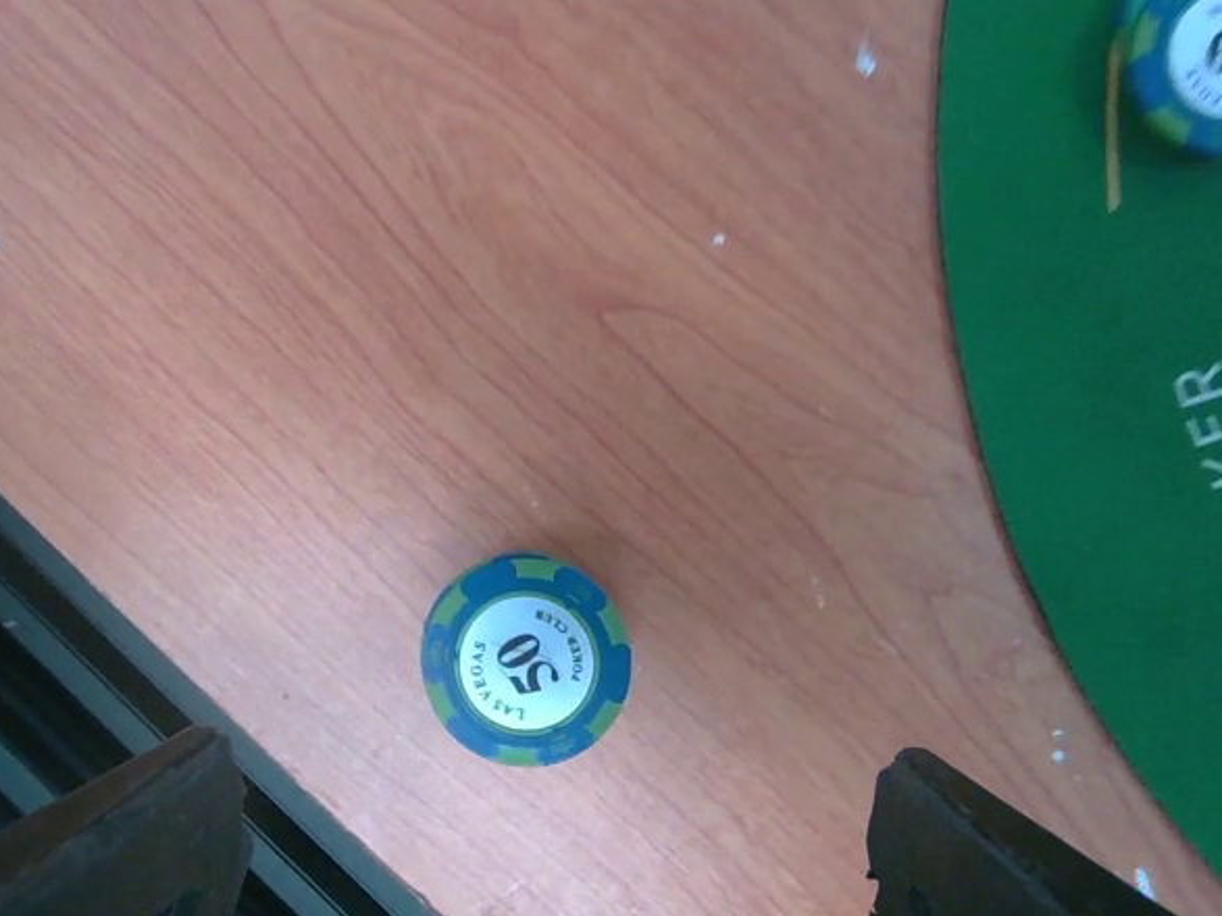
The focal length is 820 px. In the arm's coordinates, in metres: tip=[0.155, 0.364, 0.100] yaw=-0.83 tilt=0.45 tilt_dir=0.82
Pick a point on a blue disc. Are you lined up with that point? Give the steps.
Blue disc: at (525, 644)
Spot straight below the gripper: (581, 675)
Error right in the image ≈ -0.011 m
Error up in the image ≈ 0.006 m
Image right, in the arm's axes = (cos(yaw), sin(yaw)) = (cos(-0.83), sin(-0.83)) = (0.675, -0.738)
Image up, in the arm's axes = (-sin(yaw), cos(yaw)) = (0.738, 0.675)
Move = error right * image right + error up * image up = -0.011 * (0.675, -0.738) + 0.006 * (0.738, 0.675) = (-0.003, 0.012) m
Target = tip + move = (0.155, 0.364) + (-0.003, 0.012) = (0.152, 0.376) m
Length of the move = sqrt((-0.003)^2 + 0.012^2) = 0.012 m
Lined up (within 0.02 m)? 0.012 < 0.02, so yes
